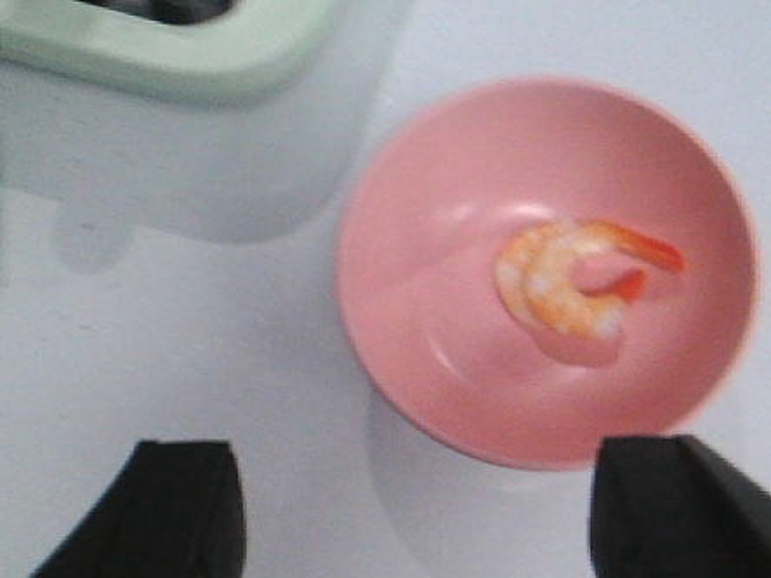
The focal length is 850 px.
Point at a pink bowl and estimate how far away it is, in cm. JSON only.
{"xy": [516, 153], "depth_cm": 31.3}
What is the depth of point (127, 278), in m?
0.333
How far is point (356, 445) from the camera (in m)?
0.314
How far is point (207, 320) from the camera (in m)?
0.328
